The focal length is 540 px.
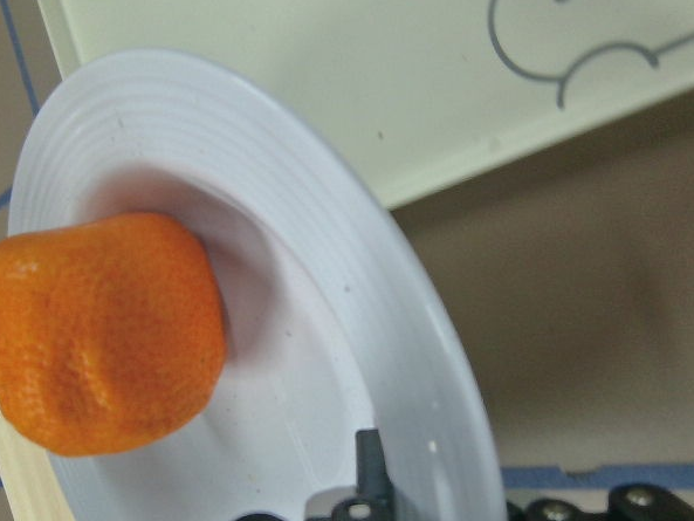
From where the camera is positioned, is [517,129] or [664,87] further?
[517,129]

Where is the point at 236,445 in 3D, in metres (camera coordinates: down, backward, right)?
(0.071, -0.207, -0.042)

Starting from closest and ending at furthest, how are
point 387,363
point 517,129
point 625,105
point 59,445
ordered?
1. point 387,363
2. point 59,445
3. point 625,105
4. point 517,129

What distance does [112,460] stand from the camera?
0.223 meters

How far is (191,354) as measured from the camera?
16.6 cm

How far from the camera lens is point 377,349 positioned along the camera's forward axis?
114 millimetres

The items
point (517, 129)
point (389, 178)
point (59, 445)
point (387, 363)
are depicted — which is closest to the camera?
point (387, 363)

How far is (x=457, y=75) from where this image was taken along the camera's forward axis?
0.206m

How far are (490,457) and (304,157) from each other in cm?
7.3

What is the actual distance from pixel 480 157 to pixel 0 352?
0.550ft

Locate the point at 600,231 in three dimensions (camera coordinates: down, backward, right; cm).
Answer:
(-1.0, -18.7, 8.8)

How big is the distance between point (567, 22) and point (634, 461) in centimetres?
15.5

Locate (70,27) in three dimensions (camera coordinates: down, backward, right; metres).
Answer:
(-0.145, -0.341, -0.172)

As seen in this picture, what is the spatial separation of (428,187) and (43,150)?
0.137 m

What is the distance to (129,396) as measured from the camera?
149 mm

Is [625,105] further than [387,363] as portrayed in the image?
Yes

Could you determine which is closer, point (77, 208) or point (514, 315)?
point (77, 208)

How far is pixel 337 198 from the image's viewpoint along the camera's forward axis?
0.383ft

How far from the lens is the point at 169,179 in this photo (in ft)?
0.503

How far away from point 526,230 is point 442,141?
4.7cm

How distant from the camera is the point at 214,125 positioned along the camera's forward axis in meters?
0.131

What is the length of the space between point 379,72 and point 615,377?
5.83 inches

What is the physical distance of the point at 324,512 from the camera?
127 mm
